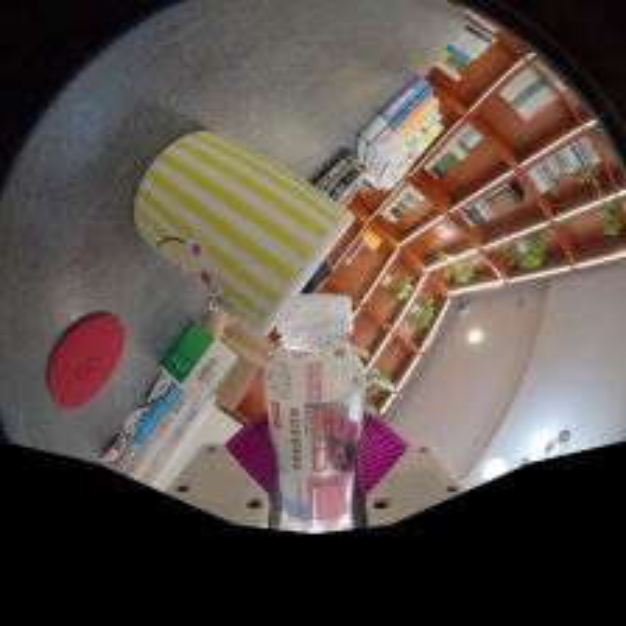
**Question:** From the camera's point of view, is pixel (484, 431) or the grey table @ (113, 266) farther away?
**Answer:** Pixel (484, 431) is the farther one.

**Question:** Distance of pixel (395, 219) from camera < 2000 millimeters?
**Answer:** no

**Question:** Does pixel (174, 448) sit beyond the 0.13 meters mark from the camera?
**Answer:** yes

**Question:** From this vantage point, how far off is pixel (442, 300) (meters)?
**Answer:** Looks like 2.712 meters.

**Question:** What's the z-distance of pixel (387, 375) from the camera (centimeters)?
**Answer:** 250.8 centimeters, roughly.

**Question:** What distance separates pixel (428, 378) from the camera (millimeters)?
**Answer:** It's 2328 millimeters away.

